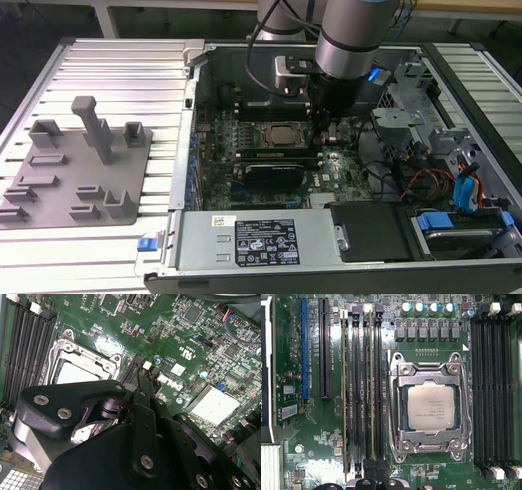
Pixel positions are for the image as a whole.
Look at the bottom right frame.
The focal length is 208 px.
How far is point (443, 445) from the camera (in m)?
0.191
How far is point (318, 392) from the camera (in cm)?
19.2
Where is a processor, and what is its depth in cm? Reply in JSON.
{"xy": [429, 407], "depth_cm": 18.9}
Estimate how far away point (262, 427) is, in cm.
12.2
